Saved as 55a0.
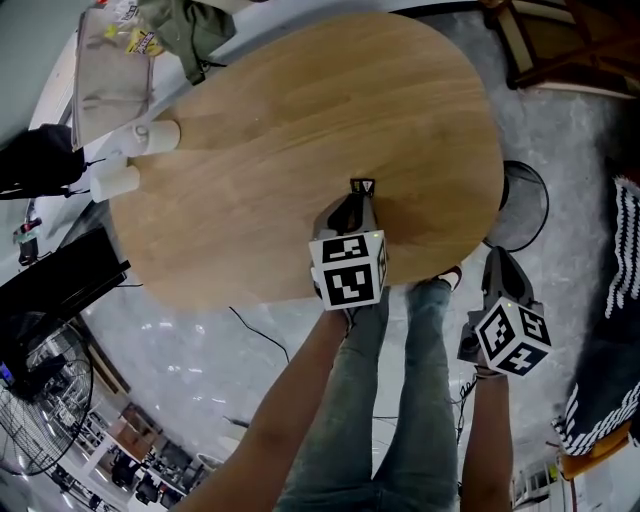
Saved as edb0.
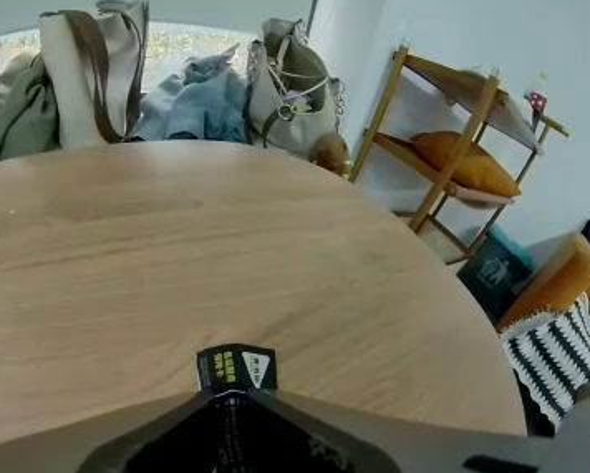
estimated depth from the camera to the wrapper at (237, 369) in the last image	0.109 m
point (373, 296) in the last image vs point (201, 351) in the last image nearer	point (201, 351) in the last image
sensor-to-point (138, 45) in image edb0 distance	0.377 m
